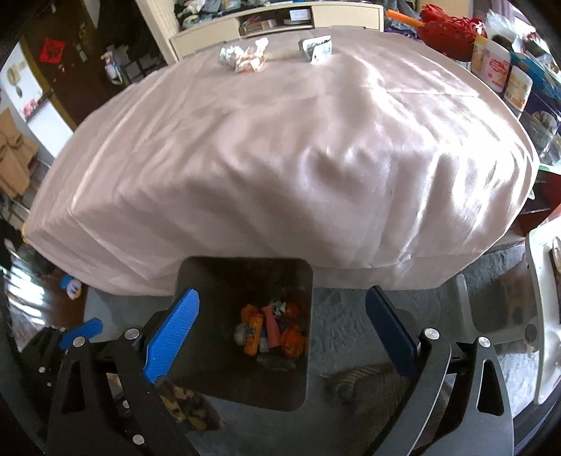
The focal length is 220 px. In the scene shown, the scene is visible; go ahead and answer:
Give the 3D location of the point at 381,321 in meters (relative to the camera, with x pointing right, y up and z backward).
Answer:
(0.046, -0.041, -0.085)

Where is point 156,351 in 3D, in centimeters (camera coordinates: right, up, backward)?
(-4.6, -4.5, -6.2)

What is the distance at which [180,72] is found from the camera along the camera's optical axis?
1.093 feet

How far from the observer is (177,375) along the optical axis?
232 mm

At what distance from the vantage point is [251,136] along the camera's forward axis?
15.5cm

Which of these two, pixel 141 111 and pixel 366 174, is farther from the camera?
pixel 141 111

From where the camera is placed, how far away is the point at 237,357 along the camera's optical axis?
0.40 m

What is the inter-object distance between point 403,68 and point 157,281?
521 millimetres

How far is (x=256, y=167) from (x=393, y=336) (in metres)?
0.13

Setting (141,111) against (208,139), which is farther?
(141,111)

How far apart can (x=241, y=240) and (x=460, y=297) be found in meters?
0.53

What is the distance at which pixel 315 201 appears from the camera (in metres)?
0.17

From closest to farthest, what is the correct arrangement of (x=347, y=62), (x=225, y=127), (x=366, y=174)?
(x=366, y=174) → (x=225, y=127) → (x=347, y=62)

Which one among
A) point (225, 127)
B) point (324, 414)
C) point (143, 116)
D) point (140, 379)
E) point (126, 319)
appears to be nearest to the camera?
point (140, 379)

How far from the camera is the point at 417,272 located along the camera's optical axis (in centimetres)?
27.1

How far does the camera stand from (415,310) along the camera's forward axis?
0.40 meters

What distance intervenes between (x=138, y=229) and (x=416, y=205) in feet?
0.97

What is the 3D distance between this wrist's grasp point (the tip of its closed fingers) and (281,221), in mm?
79

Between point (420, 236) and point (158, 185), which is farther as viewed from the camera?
point (420, 236)

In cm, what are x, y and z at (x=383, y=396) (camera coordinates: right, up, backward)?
(20.0, -32.2, -29.3)

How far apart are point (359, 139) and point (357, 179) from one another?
2.9 cm

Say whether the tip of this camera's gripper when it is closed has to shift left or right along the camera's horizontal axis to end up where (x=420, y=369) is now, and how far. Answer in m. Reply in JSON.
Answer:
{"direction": "right", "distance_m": 0.045}

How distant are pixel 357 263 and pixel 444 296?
349 millimetres

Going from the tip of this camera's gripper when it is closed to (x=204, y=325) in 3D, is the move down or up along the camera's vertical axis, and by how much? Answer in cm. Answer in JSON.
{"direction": "down", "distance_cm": 12.7}

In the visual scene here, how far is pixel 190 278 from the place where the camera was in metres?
0.30

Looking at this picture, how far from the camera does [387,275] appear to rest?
0.912 feet

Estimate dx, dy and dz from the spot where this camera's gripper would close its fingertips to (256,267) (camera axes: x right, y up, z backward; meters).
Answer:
(-0.033, -0.013, -0.160)
